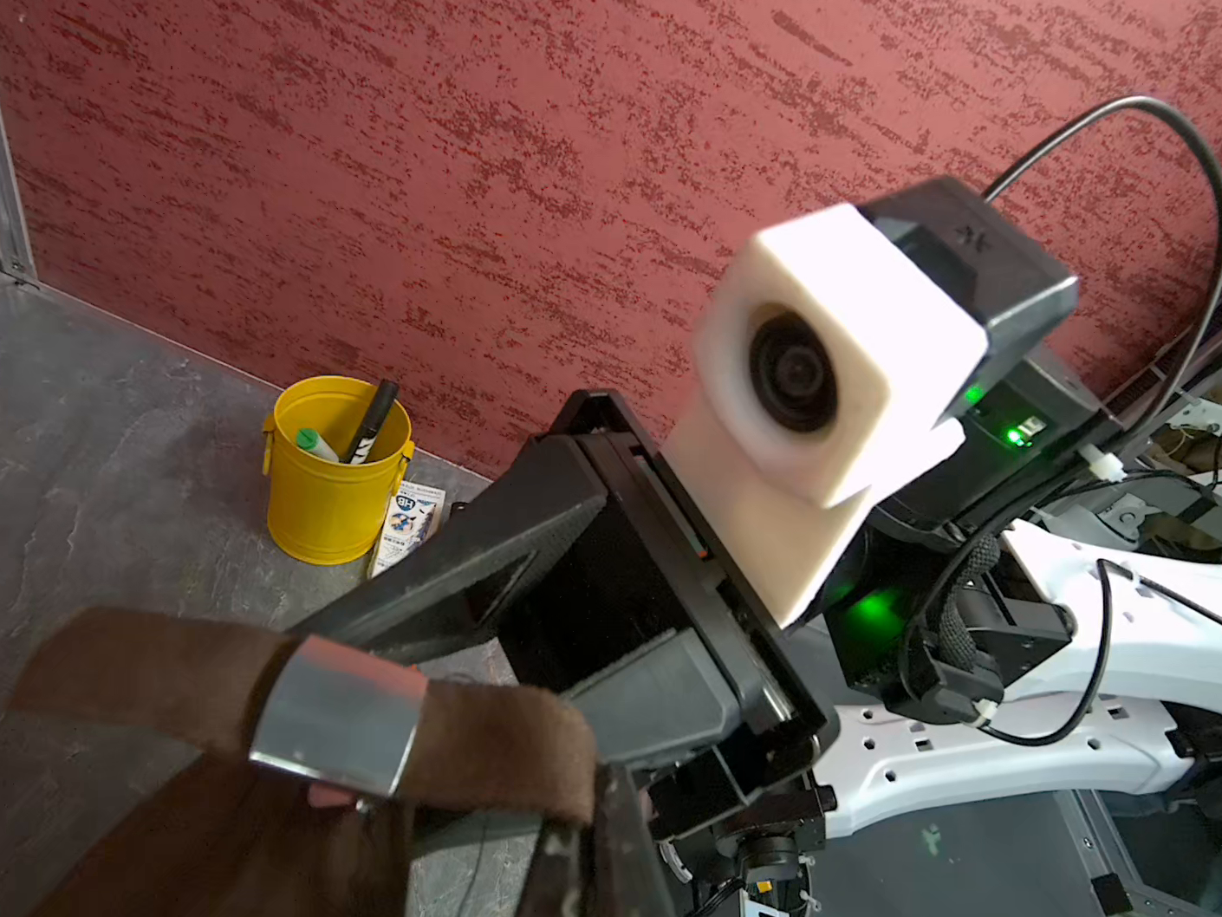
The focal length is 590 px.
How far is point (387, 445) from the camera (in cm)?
47.3
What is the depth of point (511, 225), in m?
0.511
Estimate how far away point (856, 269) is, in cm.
9.0
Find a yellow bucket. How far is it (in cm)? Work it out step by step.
Location: (328, 502)
Edge pixels: (289, 553), (363, 382)
Span in the image = sqrt((363 - 289)**2 + (553 - 382)**2) = 186 px
Actual span ~ 14.2 cm
Distance from the camera = focal length * actual span / span in the image = 590 * 14.2 / 186 = 45.0 cm
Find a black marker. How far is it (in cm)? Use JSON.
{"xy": [374, 419], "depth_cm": 46.4}
